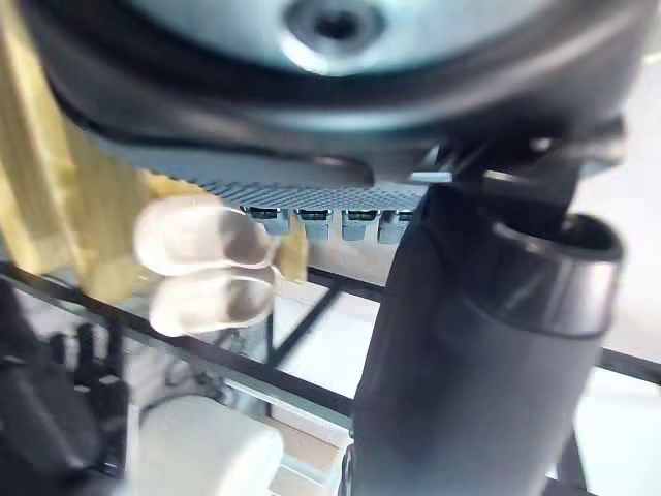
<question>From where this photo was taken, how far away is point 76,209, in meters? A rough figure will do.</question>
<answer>0.39</answer>
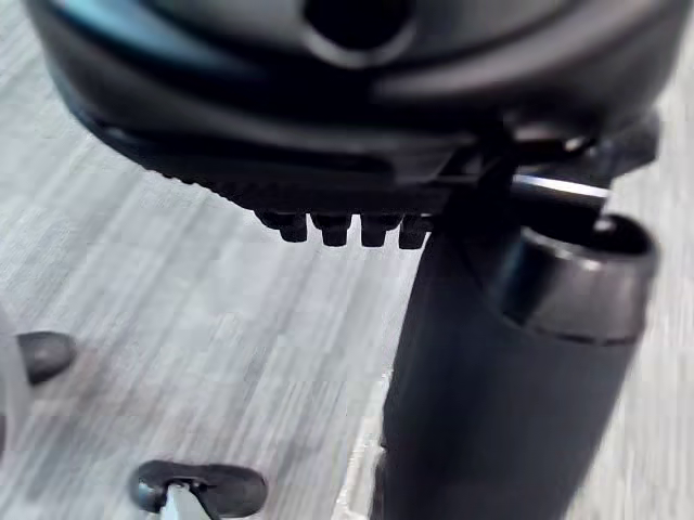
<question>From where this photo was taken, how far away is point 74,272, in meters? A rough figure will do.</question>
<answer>0.49</answer>
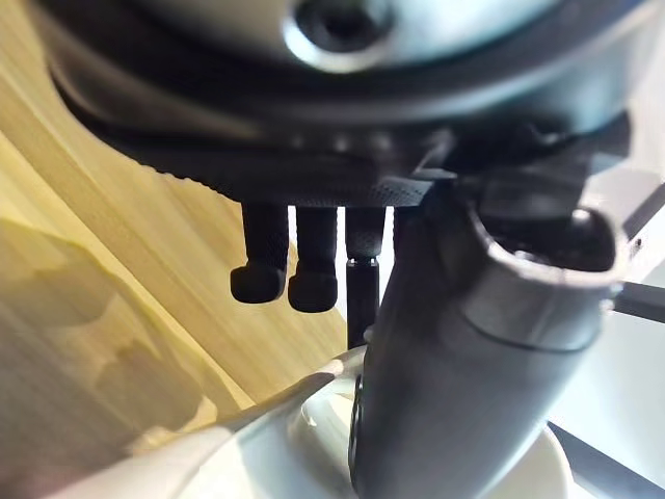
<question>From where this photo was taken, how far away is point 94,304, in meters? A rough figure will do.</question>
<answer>0.10</answer>
